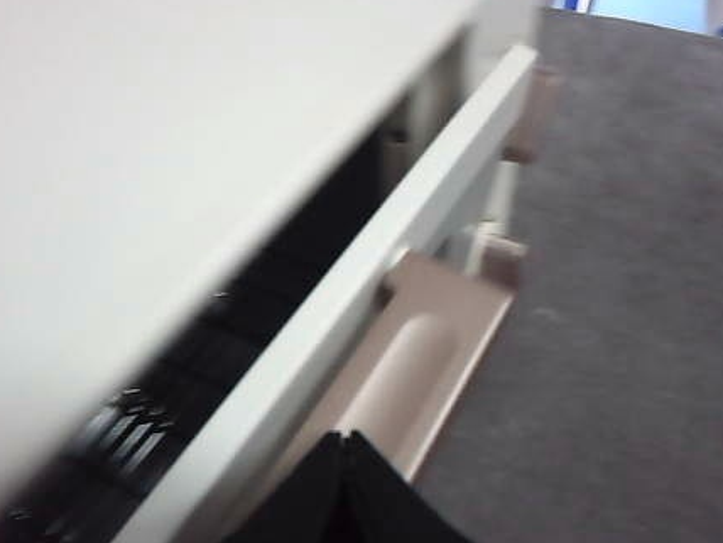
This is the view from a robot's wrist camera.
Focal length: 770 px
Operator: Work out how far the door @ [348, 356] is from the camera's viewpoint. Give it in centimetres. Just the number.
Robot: 15.8
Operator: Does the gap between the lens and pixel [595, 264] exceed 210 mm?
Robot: yes
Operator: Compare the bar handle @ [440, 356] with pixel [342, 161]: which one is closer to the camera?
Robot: bar handle @ [440, 356]
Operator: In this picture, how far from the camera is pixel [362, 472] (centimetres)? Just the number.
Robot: 11.1
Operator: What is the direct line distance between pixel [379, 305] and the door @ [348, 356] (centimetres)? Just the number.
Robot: 1.4
